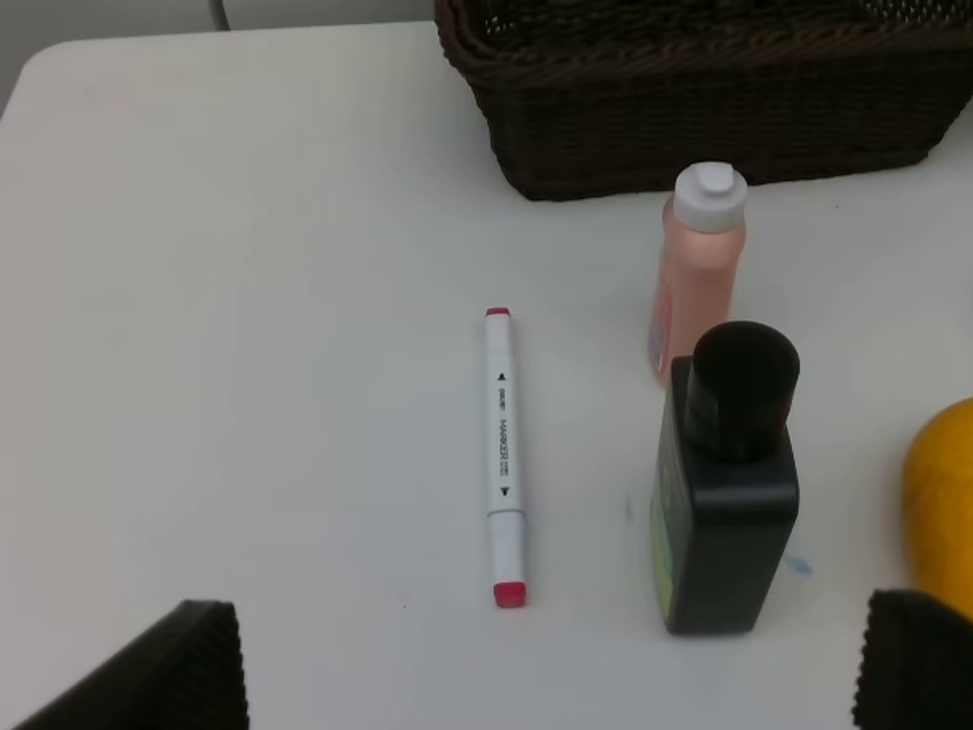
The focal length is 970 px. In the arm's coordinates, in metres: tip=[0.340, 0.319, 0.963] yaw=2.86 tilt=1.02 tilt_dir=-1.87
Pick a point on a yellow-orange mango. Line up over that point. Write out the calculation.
Yellow-orange mango: pixel (970, 496)
Spot straight below the gripper: below the image
Gap right in the image ≈ 0.165 m
Gap up in the image ≈ 0.125 m
Image right, in the arm's axes = (cos(yaw), sin(yaw)) = (cos(2.86), sin(2.86)) = (-0.961, 0.278)
Image up, in the arm's axes = (-sin(yaw), cos(yaw)) = (-0.278, -0.961)
Move = gap right × image right + gap up × image up = 0.165 × (-0.961, 0.278) + 0.125 × (-0.278, -0.961) = (-0.193, -0.074) m
Goal = tip + move = (0.340, 0.319) + (-0.193, -0.074) = (0.147, 0.245) m
Length of the move = √((-0.193)² + (-0.074)²) = 0.207 m
Lined up to begin with (within 0.02 m)? 0.207 ≥ 0.02, so no
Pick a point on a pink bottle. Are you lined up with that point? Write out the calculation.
Pink bottle: pixel (699, 265)
Spot straight below the gripper: below the image
Gap right in the image ≈ 0.074 m
Gap up in the image ≈ 0.216 m
Image right, in the arm's axes = (cos(yaw), sin(yaw)) = (cos(2.86), sin(2.86)) = (-0.961, 0.278)
Image up, in the arm's axes = (-sin(yaw), cos(yaw)) = (-0.278, -0.961)
Move = gap right × image right + gap up × image up = 0.074 × (-0.961, 0.278) + 0.216 × (-0.278, -0.961) = (-0.131, -0.187) m
Goal = tip + move = (0.340, 0.319) + (-0.131, -0.187) = (0.209, 0.132) m
Length of the move = √((-0.131)² + (-0.187)²) = 0.228 m
Lined up (within 0.02 m)? 0.228 ≥ 0.02, so no
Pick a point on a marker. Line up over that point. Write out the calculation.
Marker: pixel (504, 456)
Spot straight below the gripper: below the image
Gap right in the image ≈ -0.004 m
Gap up in the image ≈ 0.169 m
Image right, in the arm's axes = (cos(yaw), sin(yaw)) = (cos(2.86), sin(2.86)) = (-0.961, 0.278)
Image up, in the arm's axes = (-sin(yaw), cos(yaw)) = (-0.278, -0.961)
Move = gap right × image right + gap up × image up = -0.004 × (-0.961, 0.278) + 0.169 × (-0.278, -0.961) = (-0.043, -0.164) m
Goal = tip + move = (0.340, 0.319) + (-0.043, -0.164) = (0.297, 0.155) m
Length of the move = √((-0.043)² + (-0.164)²) = 0.170 m
Lined up to begin with (within 0.02 m)? 0.170 ≥ 0.02, so no
